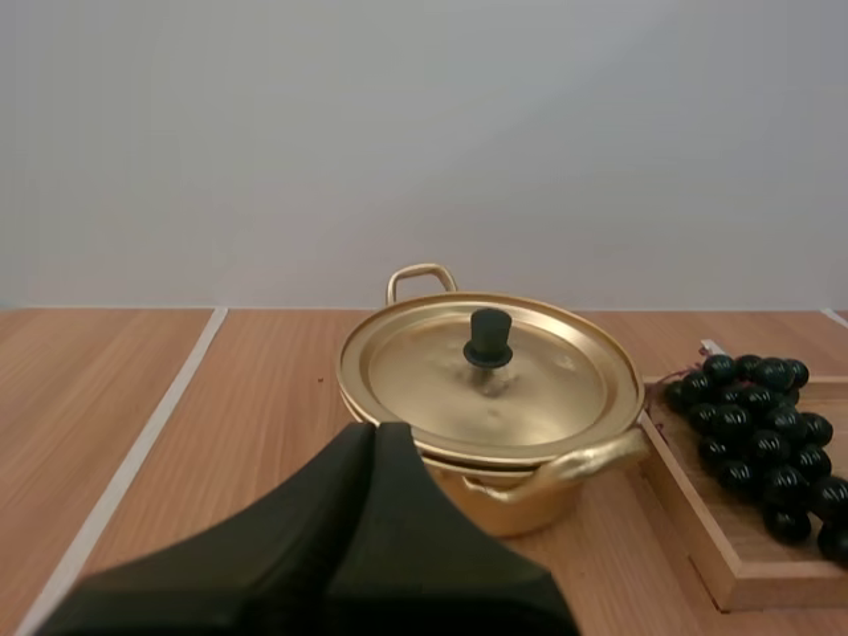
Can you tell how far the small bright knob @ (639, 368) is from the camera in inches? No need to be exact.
I can't spot any small bright knob.
Give the pixel coordinates of the small black knob.
(489, 339)
